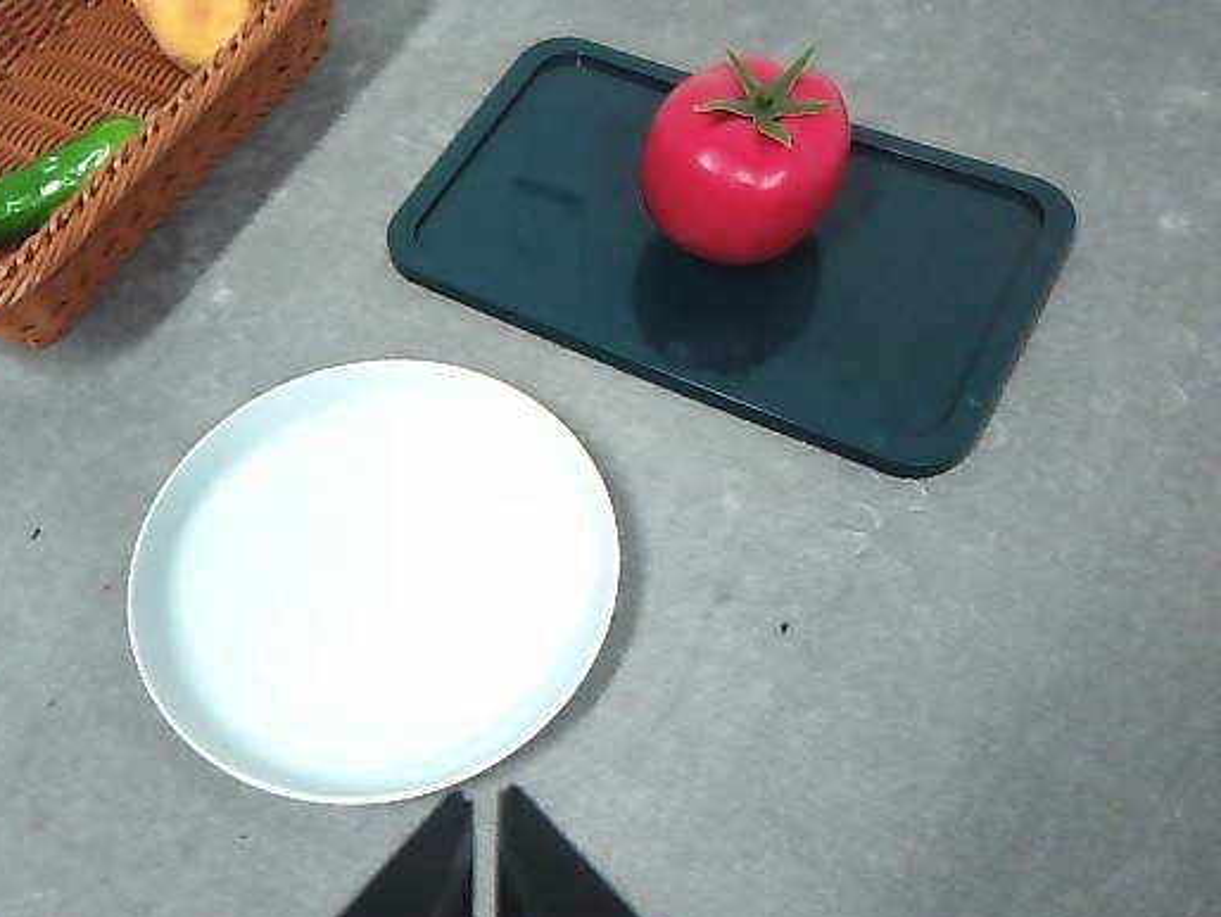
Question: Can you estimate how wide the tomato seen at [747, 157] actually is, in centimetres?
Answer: 8.1 cm

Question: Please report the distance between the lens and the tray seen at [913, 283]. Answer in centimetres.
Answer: 45.2 cm

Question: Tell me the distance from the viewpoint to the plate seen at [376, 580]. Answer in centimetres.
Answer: 41.3 cm

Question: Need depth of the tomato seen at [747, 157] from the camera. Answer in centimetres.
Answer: 41.3 cm

